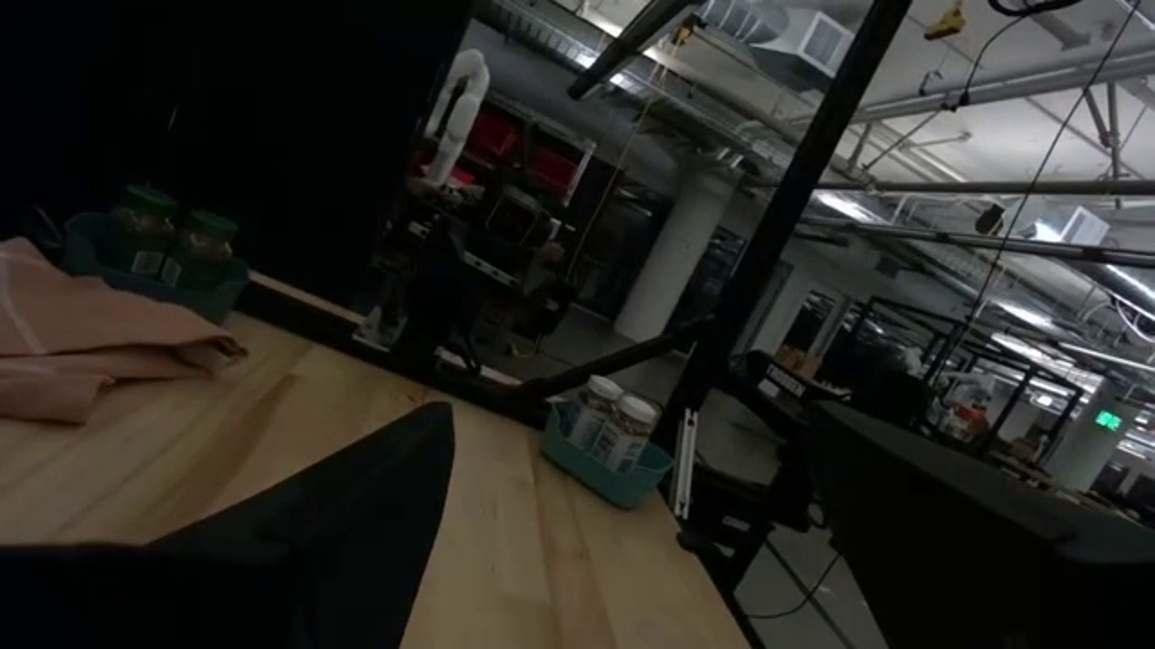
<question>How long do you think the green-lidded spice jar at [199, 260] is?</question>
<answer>Approx. 8.3 cm</answer>
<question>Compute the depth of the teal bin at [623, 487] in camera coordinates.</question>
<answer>Approx. 66.8 cm</answer>
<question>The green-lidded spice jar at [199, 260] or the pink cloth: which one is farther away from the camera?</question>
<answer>The green-lidded spice jar</answer>
